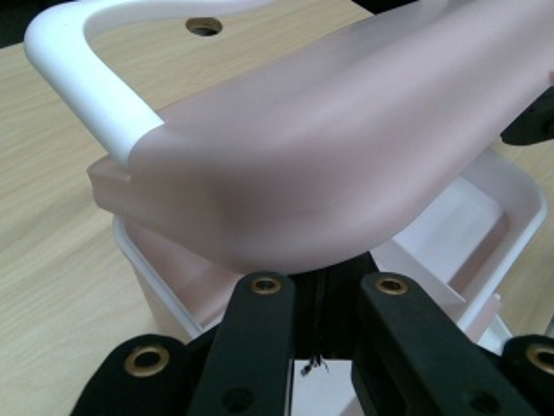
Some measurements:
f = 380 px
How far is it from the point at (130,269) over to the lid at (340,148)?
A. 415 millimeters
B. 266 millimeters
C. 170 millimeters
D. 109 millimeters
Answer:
B
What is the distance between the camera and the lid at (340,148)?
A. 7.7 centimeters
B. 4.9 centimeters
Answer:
A
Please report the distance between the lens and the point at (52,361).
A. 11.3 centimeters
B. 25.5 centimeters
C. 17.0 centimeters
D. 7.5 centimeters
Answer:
B
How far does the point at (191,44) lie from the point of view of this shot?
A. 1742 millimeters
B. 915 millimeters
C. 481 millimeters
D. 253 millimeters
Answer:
C
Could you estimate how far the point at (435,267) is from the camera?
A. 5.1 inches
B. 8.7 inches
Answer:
B
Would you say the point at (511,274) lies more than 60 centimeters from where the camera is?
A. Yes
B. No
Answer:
B
